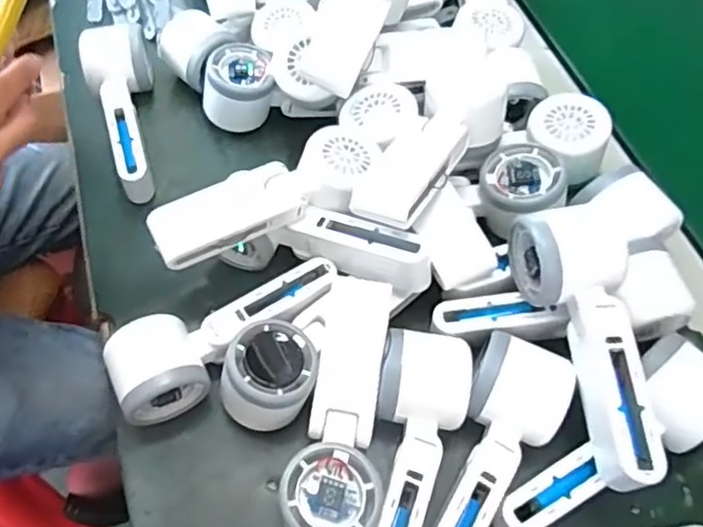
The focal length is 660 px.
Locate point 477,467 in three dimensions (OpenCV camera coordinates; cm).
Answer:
(7.2, 11.9, 40.5)

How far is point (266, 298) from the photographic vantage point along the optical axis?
45.0cm

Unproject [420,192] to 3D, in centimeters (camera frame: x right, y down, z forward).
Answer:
(4.2, -4.6, 42.8)

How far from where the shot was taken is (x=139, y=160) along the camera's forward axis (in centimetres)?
50.4

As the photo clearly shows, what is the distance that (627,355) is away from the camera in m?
0.40

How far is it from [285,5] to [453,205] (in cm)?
25.0

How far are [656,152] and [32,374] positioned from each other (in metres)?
0.94

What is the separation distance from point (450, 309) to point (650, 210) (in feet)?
0.51

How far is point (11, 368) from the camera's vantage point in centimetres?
62.2

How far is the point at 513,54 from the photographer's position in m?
0.56

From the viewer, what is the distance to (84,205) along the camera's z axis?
0.52 metres

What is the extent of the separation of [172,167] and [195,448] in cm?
23.9

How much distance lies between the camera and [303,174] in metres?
0.46

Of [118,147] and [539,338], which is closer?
[539,338]

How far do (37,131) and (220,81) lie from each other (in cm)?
43.7

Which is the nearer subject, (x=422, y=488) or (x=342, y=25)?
(x=422, y=488)

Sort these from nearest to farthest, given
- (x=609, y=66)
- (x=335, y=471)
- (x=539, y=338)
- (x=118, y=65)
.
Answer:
(x=335, y=471) → (x=539, y=338) → (x=118, y=65) → (x=609, y=66)

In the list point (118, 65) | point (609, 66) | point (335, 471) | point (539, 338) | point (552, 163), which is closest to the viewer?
point (335, 471)

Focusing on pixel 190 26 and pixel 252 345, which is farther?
pixel 190 26

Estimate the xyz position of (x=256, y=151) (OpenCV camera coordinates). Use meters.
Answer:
(-0.085, -0.099, 0.573)

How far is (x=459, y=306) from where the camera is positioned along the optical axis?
463 millimetres

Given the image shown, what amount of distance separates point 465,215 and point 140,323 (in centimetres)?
23.4

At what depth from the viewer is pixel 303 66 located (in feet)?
1.64
